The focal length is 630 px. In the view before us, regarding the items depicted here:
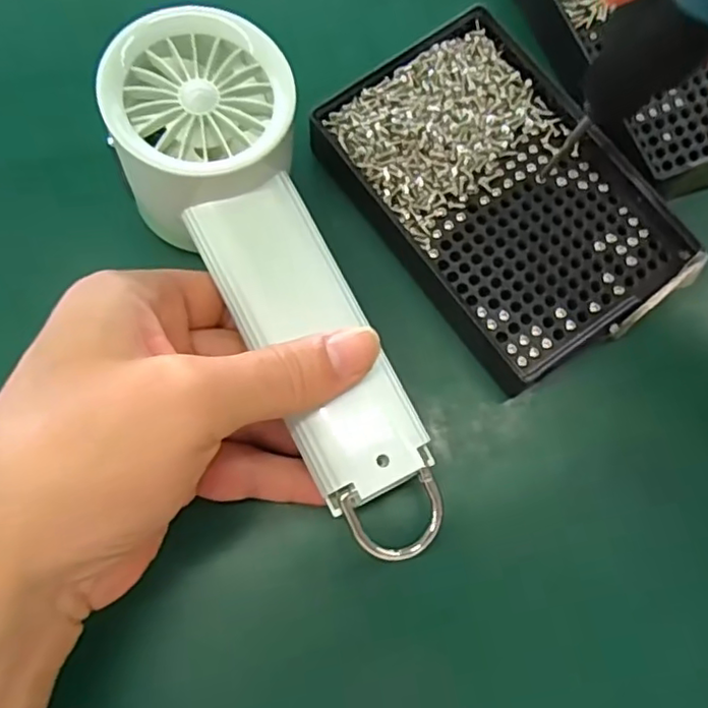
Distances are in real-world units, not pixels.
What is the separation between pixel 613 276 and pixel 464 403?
0.247ft

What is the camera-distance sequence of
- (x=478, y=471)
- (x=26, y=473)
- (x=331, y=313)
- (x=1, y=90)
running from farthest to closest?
(x=1, y=90) > (x=478, y=471) > (x=331, y=313) > (x=26, y=473)

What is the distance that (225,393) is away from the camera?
166mm

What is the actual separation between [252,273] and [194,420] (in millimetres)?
69

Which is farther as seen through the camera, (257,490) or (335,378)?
(257,490)

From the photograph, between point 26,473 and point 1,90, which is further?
point 1,90

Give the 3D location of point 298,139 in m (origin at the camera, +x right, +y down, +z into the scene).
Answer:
(-0.024, -0.091, 0.272)

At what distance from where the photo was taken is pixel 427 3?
0.292 metres

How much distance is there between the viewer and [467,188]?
0.252 m

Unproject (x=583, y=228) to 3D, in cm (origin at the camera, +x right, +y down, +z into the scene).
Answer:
(9.0, -4.9, 25.0)

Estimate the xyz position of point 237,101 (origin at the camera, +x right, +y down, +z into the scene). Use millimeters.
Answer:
(-39, -84, 214)

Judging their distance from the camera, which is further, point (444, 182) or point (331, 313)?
point (444, 182)

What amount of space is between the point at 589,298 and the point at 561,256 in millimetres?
20

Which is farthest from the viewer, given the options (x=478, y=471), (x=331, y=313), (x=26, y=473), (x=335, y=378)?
(x=478, y=471)

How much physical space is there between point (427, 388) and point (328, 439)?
0.063 meters

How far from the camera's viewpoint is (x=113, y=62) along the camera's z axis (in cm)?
20.5

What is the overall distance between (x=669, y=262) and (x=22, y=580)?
240mm

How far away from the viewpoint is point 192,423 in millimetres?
157

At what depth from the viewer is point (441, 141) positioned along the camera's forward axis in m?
0.252

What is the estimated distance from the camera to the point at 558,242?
24.8 centimetres

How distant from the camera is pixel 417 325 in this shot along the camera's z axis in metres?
0.256

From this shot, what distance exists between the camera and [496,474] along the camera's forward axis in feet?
0.786

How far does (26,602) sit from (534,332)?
0.186 m
